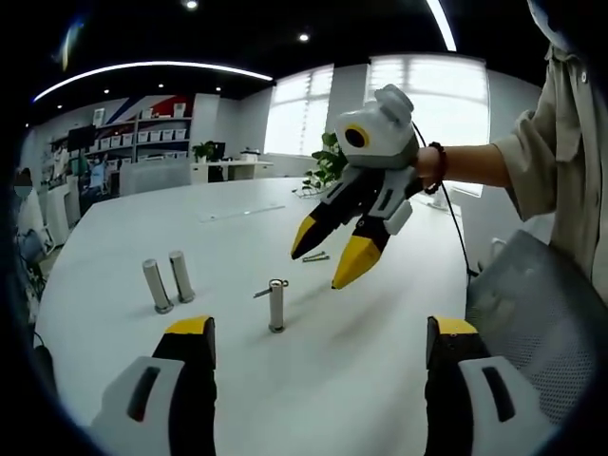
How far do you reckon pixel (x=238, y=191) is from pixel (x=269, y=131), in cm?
Roughly 371.7 centimeters in a straight line.

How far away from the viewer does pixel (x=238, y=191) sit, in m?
About 0.834 meters from the camera.

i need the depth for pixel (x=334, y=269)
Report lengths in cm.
Maybe 33.7 centimeters.

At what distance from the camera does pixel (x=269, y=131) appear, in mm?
It's roughly 3892 millimeters from the lens.

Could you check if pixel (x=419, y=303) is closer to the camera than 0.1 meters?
no

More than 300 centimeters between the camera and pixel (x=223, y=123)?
yes

